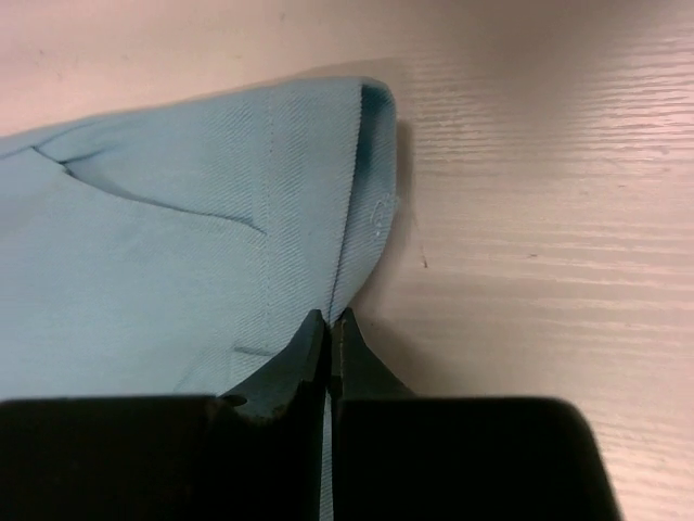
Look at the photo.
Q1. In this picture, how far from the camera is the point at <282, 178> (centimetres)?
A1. 16.5 cm.

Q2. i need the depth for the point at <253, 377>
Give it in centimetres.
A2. 8.9 cm.

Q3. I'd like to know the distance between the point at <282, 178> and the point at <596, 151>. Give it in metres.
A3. 0.110 m.

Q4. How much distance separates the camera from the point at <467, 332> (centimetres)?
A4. 15.4 cm.

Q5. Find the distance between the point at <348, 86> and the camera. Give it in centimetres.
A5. 15.2 cm.

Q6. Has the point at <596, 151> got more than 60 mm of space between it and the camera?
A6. Yep.

